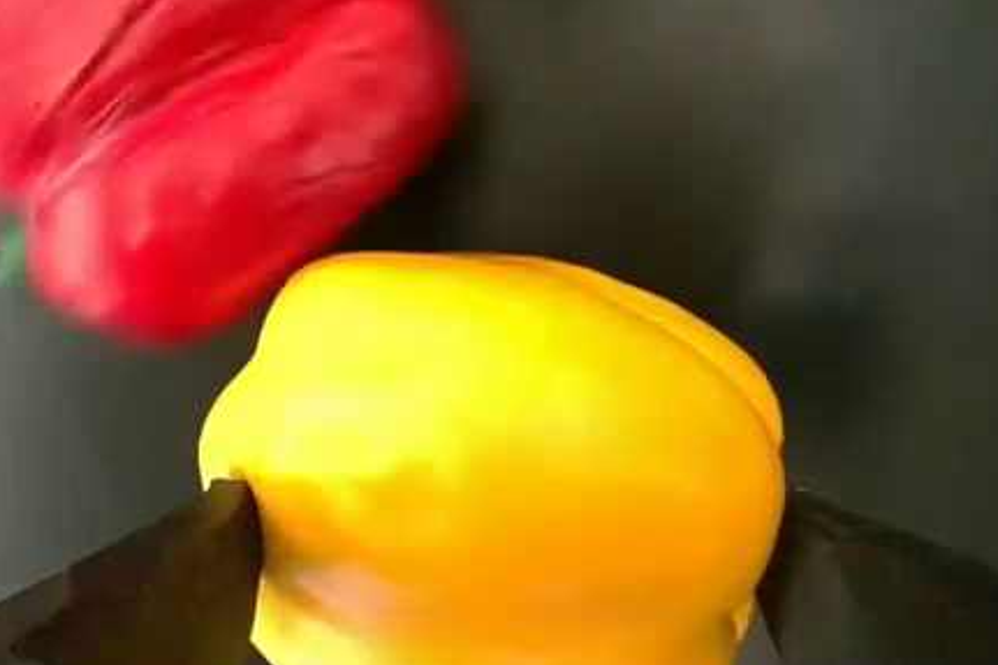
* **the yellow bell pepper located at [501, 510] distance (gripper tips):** 2.5 cm
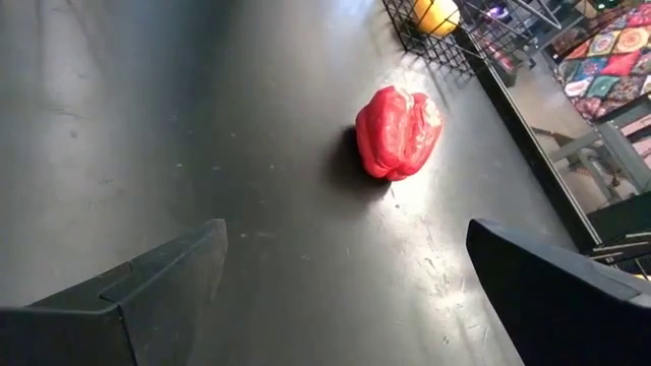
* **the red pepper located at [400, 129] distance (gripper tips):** 17.8 cm
